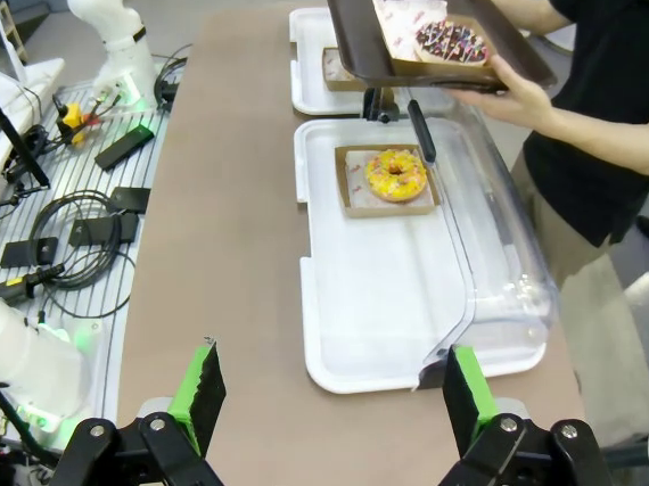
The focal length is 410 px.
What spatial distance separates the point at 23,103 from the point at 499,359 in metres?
1.320

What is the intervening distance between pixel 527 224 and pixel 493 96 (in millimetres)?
183

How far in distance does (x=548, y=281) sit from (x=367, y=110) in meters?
0.438

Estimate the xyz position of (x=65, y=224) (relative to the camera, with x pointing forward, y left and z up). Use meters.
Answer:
(0.770, 0.557, 0.039)

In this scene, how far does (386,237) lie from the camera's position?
583mm

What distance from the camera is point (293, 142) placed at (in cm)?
69.7

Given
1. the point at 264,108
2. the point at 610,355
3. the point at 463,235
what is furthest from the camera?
the point at 610,355

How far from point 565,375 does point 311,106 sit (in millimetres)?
606

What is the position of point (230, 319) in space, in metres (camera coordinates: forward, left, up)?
(0.515, 0.120, -0.098)

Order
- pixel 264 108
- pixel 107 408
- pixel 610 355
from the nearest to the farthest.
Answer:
pixel 107 408 → pixel 264 108 → pixel 610 355

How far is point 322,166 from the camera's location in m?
0.654

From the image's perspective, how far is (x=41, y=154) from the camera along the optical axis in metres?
0.858

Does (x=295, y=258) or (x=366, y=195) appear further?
(x=366, y=195)

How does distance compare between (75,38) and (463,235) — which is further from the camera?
(75,38)

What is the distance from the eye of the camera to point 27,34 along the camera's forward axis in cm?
294.9

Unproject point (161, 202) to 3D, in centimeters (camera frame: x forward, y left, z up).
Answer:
(62.4, 26.1, 6.6)

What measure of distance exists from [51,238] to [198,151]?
38.9cm

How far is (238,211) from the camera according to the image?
0.614 metres

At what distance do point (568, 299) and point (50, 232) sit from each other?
1833 millimetres

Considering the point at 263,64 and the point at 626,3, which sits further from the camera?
the point at 263,64

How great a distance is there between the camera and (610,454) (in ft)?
3.496

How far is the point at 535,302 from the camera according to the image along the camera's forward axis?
1.156 ft

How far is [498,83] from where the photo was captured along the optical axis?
45.9cm
